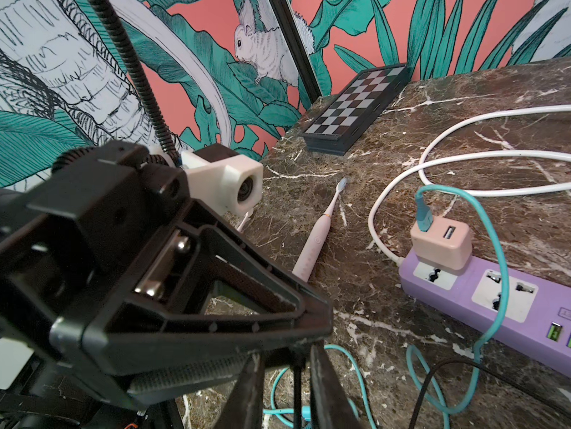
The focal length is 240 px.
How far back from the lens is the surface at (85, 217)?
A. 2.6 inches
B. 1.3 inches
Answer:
A. 2.6 inches
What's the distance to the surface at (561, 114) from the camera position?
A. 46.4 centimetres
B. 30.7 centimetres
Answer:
B. 30.7 centimetres
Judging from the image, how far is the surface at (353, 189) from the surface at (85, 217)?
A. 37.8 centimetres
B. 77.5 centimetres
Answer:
A. 37.8 centimetres
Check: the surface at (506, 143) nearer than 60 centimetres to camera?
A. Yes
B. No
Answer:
A. Yes
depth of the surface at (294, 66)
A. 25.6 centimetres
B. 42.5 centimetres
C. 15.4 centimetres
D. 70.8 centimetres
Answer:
D. 70.8 centimetres
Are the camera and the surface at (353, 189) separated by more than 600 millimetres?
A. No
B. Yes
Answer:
A. No
